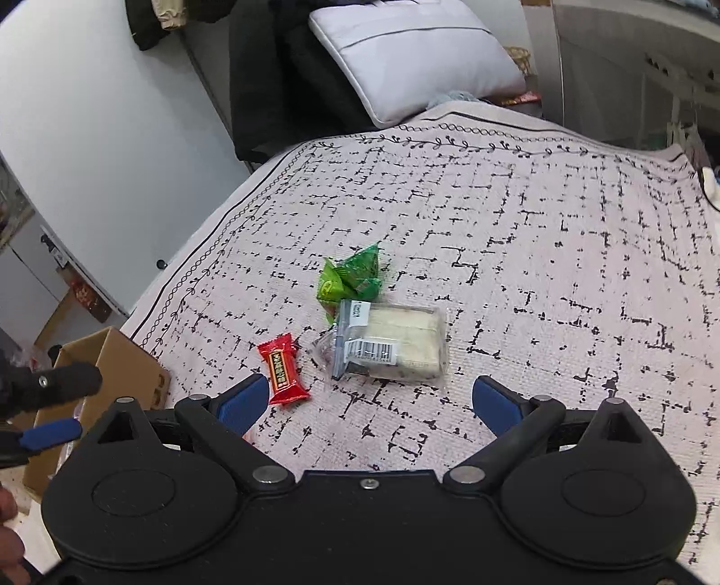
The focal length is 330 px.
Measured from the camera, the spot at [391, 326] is 22.5 cm away.
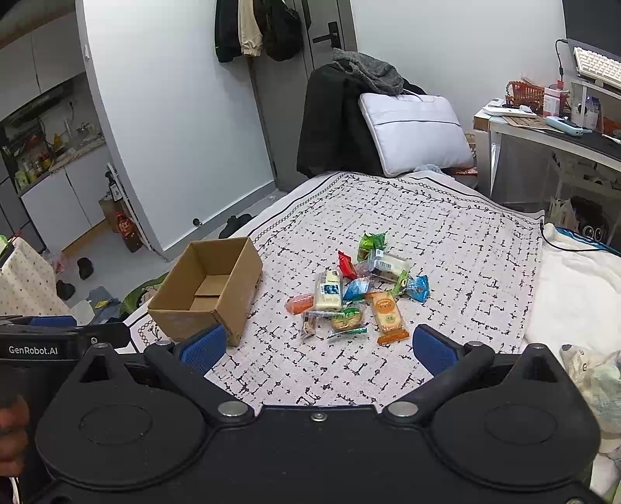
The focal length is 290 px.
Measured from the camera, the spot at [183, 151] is 141.2 cm away.
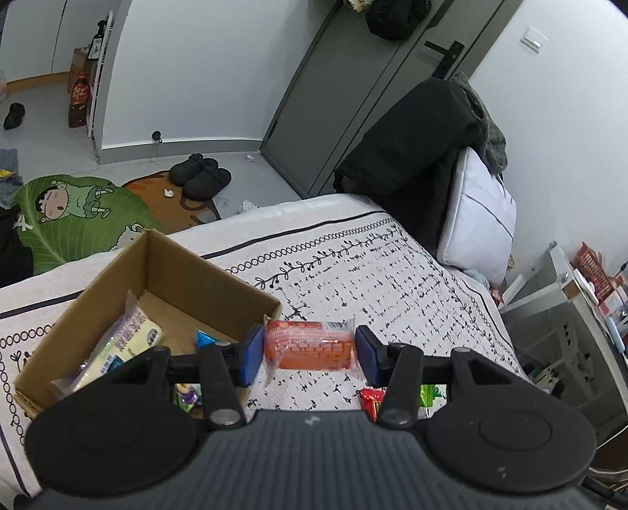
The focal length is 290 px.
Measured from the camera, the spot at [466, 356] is 8.7 cm away.
